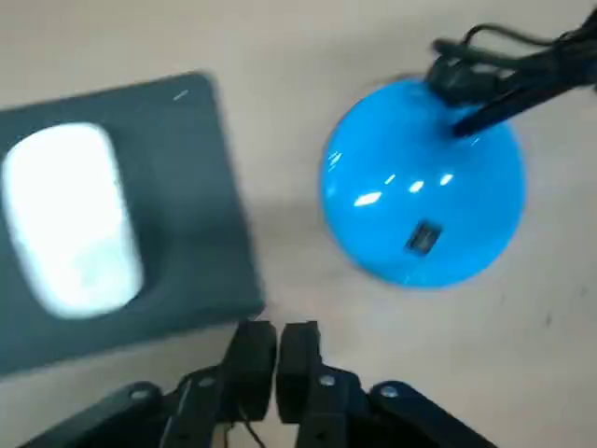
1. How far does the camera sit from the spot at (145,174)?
226 millimetres
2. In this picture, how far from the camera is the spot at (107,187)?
211 millimetres
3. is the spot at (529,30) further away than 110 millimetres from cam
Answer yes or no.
yes
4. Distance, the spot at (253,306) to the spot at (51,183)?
139 millimetres
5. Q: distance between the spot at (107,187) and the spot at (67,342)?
102 millimetres
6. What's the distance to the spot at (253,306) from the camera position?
234 millimetres
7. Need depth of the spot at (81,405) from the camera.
226 millimetres
